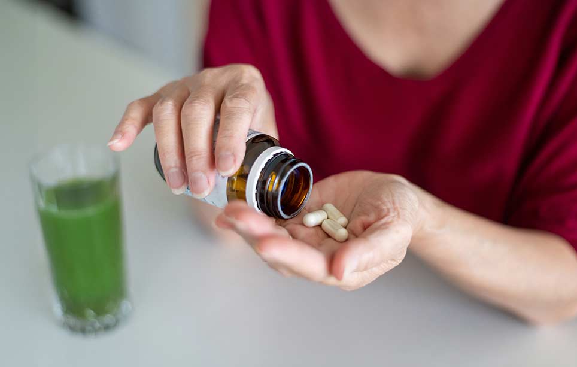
Width-wise, the amber glass bottle located at (263, 179) comes in at 0.047m.
The physical width of the drinking glass located at (83, 233) comes out to 0.055m.
From one end to the other, the drinking glass located at (83, 233) is roughly 0.135m.
